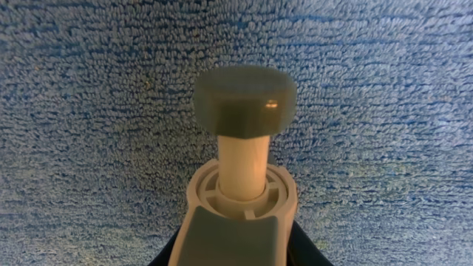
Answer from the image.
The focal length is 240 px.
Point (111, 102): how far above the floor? ~0.0 cm
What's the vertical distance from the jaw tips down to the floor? ~1.6 cm
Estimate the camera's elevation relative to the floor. ~9.0 cm
